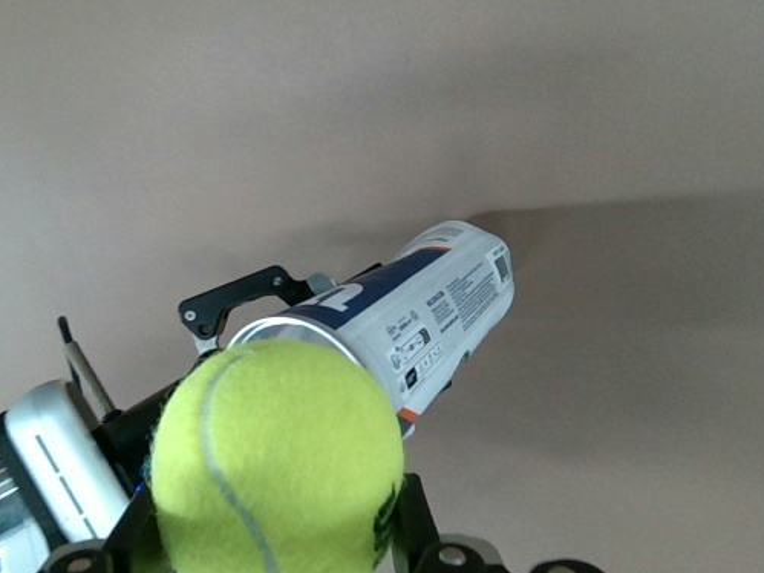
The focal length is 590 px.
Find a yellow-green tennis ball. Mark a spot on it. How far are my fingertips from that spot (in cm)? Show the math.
Where the fingertips would meet: at (281, 500), depth ≈ 16.4 cm
Yellow-green tennis ball: at (277, 458), depth ≈ 11.2 cm
Ahead = object depth - fingertip depth = 11.2 - 16.4 = -5.2 cm
Right of the fingertips ≈ 0.3 cm
Down from the fingertips ≈ -2.7 cm
Distance = sqrt(ahead^2 + right^2 + down^2) = sqrt((-5.2)^2 + 0.3^2 + (-2.7)^2) = 5.9 cm
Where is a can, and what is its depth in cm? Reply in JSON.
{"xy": [411, 319], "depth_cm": 22.6}
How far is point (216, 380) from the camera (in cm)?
12.3
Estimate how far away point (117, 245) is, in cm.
57.5
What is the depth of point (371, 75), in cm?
36.9
